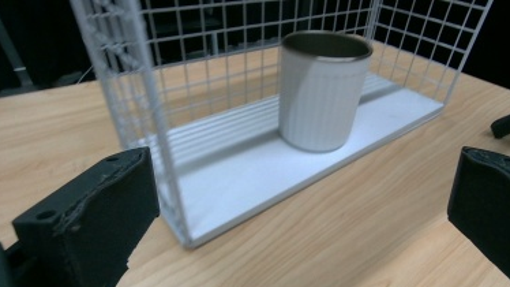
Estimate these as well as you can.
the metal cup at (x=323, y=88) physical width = 8 cm.
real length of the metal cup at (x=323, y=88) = 13 cm.
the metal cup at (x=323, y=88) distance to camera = 26 cm.
